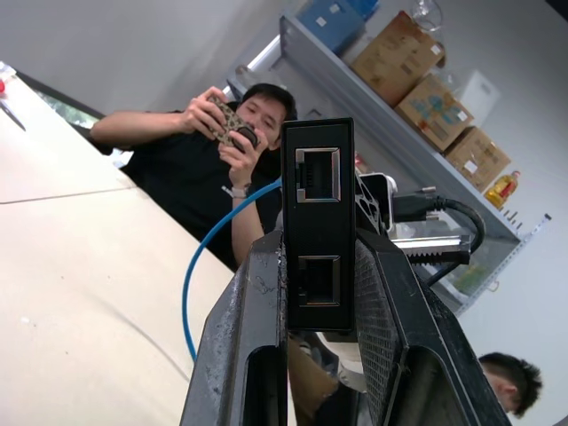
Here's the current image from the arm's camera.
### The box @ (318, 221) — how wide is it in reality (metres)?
My estimate is 0.019 metres.

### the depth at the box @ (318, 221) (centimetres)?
Roughly 9.3 centimetres.

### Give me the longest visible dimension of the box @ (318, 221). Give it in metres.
My estimate is 0.057 metres.

